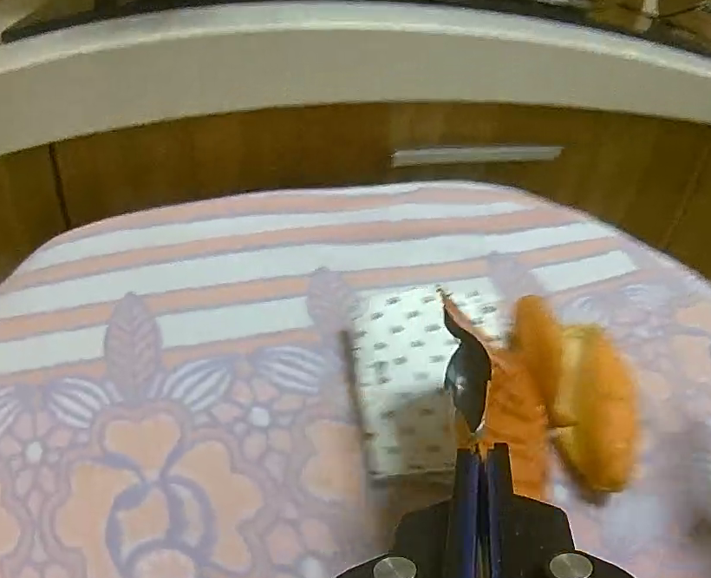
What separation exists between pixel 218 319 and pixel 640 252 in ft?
0.863

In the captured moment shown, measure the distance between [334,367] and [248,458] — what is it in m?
0.058

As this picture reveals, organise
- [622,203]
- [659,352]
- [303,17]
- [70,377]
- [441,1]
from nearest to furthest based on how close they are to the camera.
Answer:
[70,377] < [659,352] < [303,17] < [441,1] < [622,203]

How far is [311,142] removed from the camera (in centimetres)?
34.7

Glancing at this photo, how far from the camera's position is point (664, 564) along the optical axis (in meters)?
0.161

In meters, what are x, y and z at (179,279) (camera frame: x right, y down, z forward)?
(-0.090, -0.006, 0.261)

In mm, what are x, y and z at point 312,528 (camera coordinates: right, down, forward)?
(-18, 82, 174)

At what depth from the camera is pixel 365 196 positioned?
0.328 meters

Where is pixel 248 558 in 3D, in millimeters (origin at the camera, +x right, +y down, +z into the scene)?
(-41, 89, 163)

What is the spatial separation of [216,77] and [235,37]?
0.026 m

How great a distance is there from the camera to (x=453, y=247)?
0.300 m

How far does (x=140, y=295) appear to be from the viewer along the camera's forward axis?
0.251 m

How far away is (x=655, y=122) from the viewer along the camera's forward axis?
417 millimetres

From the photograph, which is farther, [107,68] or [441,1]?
[441,1]

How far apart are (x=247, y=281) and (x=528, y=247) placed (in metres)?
0.165

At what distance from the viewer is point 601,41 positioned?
14.72 inches

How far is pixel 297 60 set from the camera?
11.68 inches

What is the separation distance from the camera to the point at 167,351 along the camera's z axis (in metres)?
0.227

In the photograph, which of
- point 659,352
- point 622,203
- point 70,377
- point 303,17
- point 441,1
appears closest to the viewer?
point 70,377

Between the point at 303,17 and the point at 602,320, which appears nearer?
the point at 602,320

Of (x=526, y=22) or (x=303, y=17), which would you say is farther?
(x=526, y=22)

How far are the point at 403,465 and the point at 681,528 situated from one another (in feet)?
0.391

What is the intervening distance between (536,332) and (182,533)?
160mm
